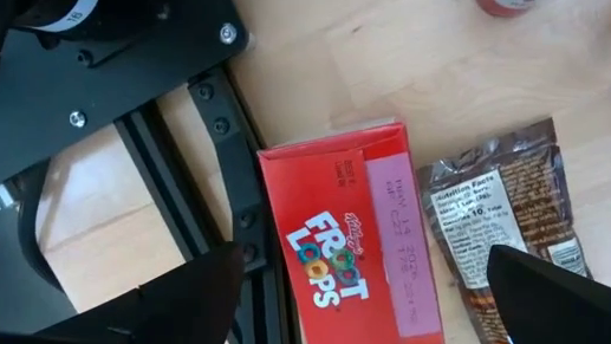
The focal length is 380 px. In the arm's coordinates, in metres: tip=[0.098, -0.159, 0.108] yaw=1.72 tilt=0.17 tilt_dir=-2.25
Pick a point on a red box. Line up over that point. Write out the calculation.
Red box: at (339, 177)
Going straight down, the gripper lands at: (364, 258)
Offset right in the picture ≈ -0.007 m
Offset up in the picture ≈ 0.023 m
Picture right, in the arm's axes = (cos(yaw), sin(yaw)) = (cos(1.72), sin(1.72)) = (-0.149, 0.989)
Picture up, in the arm's axes = (-sin(yaw), cos(yaw)) = (-0.989, -0.149)
Move = offset right * picture right + offset up * picture up = -0.007 * (-0.149, 0.989) + 0.023 * (-0.989, -0.149) = (-0.022, -0.010) m
New position = tip + move = (0.098, -0.159) + (-0.022, -0.010) = (0.076, -0.169) m
Length of the move = sqrt((-0.022)^2 + (-0.010)^2) = 0.024 m
Lined up before moving (within 0.02 m)? 0.024 >= 0.02, so no
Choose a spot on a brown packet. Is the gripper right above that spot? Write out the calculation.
Brown packet: at (494, 188)
Going straight down, the gripper lands at: (364, 258)
Offset right in the picture ≈ 0.070 m
Offset up in the picture ≈ -0.003 m
Picture right, in the arm's axes = (cos(yaw), sin(yaw)) = (cos(1.72), sin(1.72)) = (-0.149, 0.989)
Picture up, in the arm's axes = (-sin(yaw), cos(yaw)) = (-0.989, -0.149)
Move = offset right * picture right + offset up * picture up = 0.070 * (-0.149, 0.989) + (-0.003) * (-0.989, -0.149) = (-0.007, 0.070) m
New position = tip + move = (0.098, -0.159) + (-0.007, 0.070) = (0.091, -0.089) m
Length of the move = sqrt((-0.007)^2 + 0.070^2) = 0.070 m
Lined up (within 0.02 m)? 0.070 >= 0.02, so no
